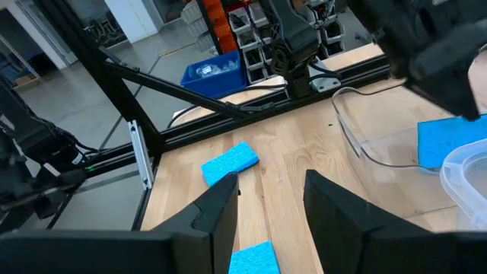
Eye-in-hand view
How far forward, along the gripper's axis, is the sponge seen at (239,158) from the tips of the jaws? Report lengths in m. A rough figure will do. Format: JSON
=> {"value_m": 0.33}
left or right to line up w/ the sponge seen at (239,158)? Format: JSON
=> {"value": "left"}
